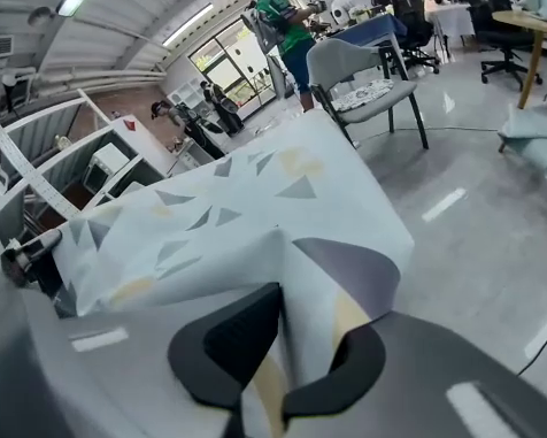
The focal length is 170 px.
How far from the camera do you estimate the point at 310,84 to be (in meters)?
0.747

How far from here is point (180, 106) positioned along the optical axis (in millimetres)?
2089

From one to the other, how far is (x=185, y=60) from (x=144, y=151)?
3.914 meters

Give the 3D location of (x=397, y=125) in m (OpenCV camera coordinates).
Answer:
(0.959, -0.713, 1.050)

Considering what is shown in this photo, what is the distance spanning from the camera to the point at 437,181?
2.196 feet

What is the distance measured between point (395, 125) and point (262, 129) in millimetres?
2474

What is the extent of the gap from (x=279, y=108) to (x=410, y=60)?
2.667m

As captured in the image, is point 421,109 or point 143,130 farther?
point 143,130

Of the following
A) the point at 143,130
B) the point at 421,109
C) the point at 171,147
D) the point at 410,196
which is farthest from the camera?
the point at 171,147

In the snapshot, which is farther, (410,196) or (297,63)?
(297,63)

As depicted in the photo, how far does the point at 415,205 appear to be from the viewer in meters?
0.700

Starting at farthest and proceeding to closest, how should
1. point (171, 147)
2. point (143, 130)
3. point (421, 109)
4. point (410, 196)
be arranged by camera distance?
point (171, 147)
point (143, 130)
point (421, 109)
point (410, 196)

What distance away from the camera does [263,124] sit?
3169mm

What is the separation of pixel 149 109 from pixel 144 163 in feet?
8.568

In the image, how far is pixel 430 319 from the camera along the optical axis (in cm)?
45.9

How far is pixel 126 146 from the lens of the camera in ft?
4.507

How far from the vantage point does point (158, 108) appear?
2002 mm

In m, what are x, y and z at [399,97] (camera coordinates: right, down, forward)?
(0.558, -0.535, 0.552)

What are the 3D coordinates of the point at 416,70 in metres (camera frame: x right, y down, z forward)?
(1.678, -1.724, 1.230)

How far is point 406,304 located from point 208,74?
230.09 inches

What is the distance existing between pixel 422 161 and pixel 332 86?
27.59 inches

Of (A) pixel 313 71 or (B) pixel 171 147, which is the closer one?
(A) pixel 313 71

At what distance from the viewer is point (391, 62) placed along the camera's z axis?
5.249 feet
